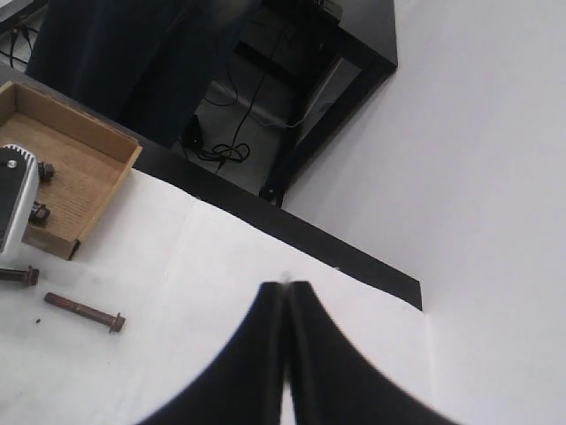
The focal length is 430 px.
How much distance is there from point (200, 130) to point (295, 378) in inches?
66.93

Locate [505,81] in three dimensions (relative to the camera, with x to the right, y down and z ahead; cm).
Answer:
(38.1, -18.8, 75.0)

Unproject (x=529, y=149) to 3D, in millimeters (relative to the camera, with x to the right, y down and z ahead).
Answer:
(352, -61, 627)

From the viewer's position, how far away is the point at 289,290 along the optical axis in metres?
0.108

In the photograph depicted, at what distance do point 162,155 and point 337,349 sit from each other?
53.9cm

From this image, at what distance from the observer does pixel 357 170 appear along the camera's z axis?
1.164 metres

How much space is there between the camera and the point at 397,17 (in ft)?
4.884

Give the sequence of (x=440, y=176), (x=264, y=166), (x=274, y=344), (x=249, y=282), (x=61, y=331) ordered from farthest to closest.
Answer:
(x=264, y=166)
(x=440, y=176)
(x=249, y=282)
(x=61, y=331)
(x=274, y=344)

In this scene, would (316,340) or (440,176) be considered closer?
(316,340)

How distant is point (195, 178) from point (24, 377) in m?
0.303

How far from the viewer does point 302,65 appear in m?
2.369

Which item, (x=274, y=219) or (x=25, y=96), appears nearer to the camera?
(x=25, y=96)

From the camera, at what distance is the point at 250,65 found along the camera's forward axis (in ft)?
7.328

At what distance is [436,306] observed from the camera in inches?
25.79

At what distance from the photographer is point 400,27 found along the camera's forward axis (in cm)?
140.6

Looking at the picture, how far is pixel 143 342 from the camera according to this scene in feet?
1.400

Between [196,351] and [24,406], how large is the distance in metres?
0.155

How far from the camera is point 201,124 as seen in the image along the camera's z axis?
1.775m

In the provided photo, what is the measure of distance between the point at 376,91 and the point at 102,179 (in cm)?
99.7

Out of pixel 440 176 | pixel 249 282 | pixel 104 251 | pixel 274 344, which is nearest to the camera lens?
pixel 274 344

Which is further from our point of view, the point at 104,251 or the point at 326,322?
the point at 104,251

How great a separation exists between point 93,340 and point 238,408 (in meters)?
0.395

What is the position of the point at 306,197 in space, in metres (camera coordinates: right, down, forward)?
(0.077, 0.017, 1.450)
